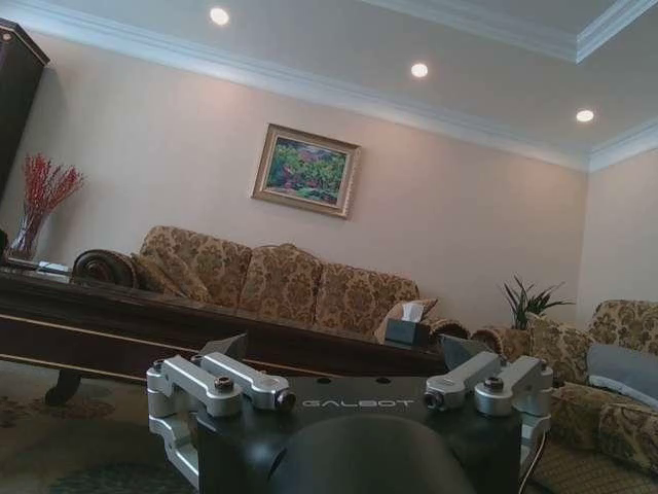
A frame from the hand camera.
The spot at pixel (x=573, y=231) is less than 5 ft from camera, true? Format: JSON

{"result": false}

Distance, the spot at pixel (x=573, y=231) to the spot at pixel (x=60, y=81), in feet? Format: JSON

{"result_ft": 14.6}

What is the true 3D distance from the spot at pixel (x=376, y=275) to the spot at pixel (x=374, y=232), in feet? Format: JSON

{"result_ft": 1.5}

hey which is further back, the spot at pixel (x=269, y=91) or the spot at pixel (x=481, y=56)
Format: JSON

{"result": "spot at pixel (x=269, y=91)"}

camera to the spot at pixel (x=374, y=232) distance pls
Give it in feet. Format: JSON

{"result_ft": 10.8}

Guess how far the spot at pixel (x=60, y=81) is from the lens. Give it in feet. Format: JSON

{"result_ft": 10.1}

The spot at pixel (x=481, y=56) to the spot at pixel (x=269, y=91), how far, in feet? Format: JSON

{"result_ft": 5.4}

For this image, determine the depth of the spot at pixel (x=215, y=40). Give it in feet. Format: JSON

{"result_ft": 10.4}

